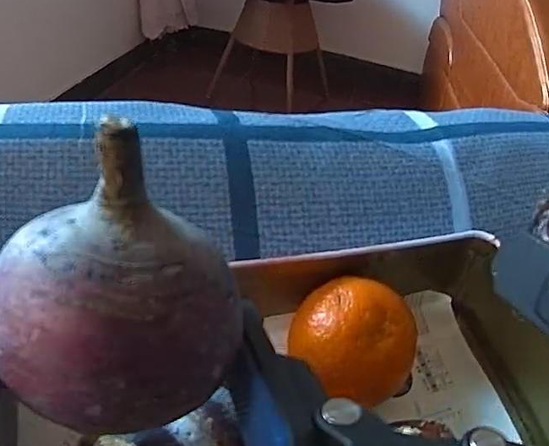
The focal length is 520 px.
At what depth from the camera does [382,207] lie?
22.6 cm

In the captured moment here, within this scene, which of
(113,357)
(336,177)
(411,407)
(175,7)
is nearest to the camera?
(113,357)

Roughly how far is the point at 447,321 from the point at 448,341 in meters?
0.011

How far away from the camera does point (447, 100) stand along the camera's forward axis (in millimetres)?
1715

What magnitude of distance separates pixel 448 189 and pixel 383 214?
0.126 feet

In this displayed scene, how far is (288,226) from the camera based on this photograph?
0.213 m

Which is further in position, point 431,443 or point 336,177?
point 336,177

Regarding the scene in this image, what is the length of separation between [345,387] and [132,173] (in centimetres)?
11.4

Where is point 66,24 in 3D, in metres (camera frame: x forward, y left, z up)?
(1.639, 0.717, 0.714)

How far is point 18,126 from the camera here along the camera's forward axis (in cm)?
19.4

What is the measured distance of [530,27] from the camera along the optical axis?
0.997 meters

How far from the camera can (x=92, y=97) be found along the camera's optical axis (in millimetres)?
1862

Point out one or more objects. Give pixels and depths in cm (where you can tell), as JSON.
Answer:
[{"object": "stem-up beet", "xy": [114, 332], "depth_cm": 8.0}, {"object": "tray", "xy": [540, 416]}]

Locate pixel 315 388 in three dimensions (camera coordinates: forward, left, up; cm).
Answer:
(9.4, -0.9, -3.1)

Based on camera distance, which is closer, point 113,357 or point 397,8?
point 113,357

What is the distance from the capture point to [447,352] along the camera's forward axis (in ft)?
0.711

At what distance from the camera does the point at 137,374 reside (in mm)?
82
